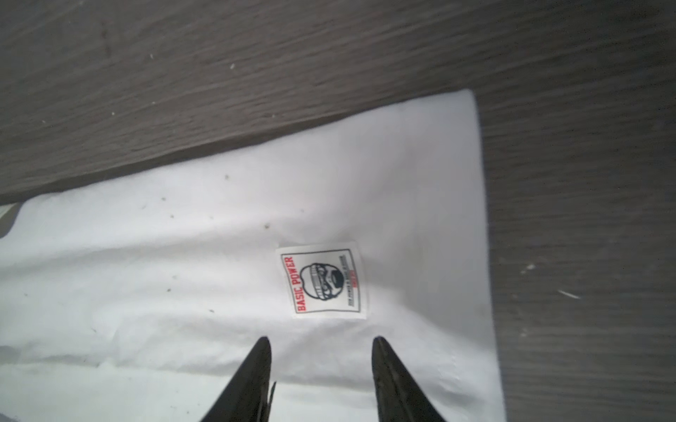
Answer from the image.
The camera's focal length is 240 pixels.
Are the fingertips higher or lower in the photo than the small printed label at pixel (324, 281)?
Lower.
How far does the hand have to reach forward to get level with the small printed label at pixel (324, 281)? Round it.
About 3 cm.
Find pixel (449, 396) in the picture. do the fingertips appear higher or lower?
Higher.
